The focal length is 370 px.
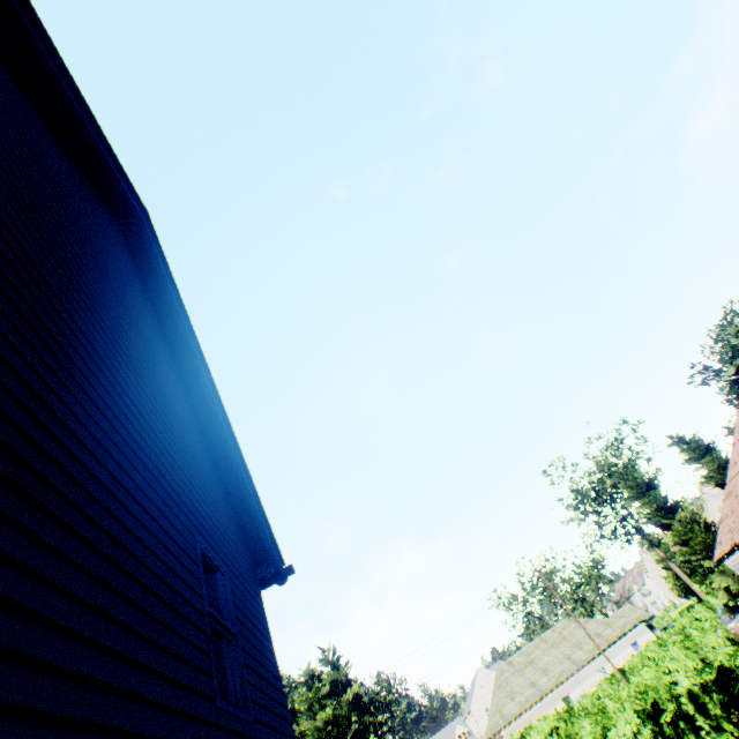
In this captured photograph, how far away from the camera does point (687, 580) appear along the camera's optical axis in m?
42.6

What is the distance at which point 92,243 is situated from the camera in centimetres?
442

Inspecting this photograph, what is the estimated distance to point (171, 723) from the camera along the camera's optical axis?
2268 mm

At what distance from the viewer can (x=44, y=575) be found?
1.71 meters

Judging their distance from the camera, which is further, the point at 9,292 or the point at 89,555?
the point at 9,292

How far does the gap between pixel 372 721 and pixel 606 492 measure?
49.1 m

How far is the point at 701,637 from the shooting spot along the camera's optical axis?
2000 cm

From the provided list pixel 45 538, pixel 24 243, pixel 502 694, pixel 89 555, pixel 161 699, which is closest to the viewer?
pixel 45 538

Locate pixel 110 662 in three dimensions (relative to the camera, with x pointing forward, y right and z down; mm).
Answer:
(1932, -1355, 1530)

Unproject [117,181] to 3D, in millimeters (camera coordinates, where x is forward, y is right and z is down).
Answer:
(5406, -3691, -2745)

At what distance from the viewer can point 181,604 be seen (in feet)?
10.0

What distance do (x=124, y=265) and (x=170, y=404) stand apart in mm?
2302

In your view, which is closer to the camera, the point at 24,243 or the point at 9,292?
the point at 9,292

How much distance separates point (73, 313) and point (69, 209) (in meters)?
1.77

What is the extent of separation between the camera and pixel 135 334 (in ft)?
15.6

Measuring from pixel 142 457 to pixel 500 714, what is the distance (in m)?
51.3

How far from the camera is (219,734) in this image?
285cm

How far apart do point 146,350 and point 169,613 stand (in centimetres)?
337

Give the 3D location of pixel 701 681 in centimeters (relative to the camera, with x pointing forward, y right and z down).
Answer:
(697, 626, 589)

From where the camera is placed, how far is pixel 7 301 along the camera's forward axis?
7.36 ft

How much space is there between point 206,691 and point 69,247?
413 cm

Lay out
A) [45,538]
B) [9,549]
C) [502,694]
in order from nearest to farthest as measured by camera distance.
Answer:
[9,549] < [45,538] < [502,694]
